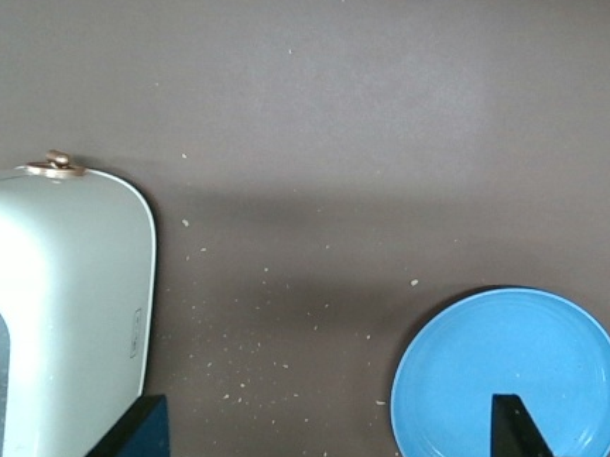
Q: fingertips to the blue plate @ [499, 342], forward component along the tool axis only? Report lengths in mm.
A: About 295 mm
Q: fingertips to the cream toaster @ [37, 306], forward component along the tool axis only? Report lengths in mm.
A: About 128 mm
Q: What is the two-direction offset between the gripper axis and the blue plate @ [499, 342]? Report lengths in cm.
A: 12.3 cm to the right / 8.6 cm down
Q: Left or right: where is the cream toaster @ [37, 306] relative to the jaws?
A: Left
